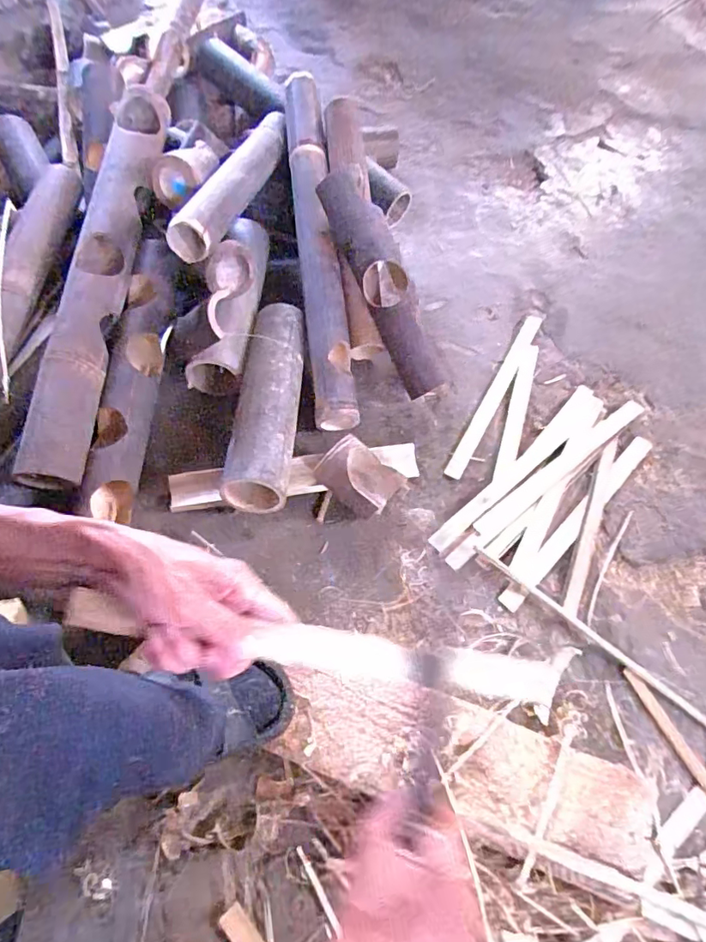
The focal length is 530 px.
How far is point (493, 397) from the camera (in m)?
0.814
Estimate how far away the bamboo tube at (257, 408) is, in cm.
73.1
